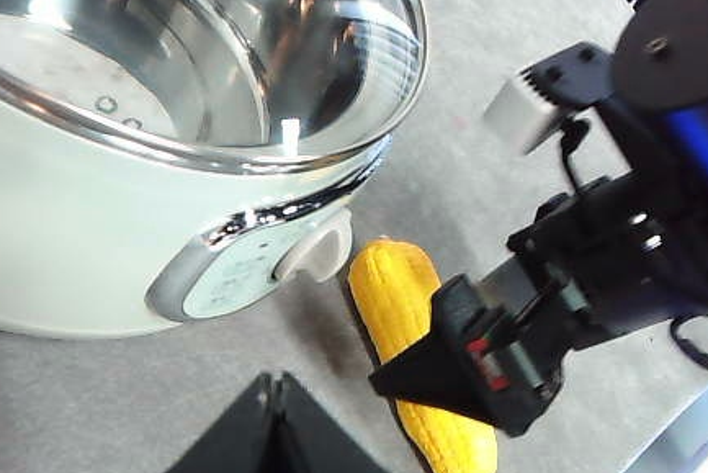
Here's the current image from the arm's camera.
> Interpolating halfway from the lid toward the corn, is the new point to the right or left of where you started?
right
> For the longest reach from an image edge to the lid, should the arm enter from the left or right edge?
right
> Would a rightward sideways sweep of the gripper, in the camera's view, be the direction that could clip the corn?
yes
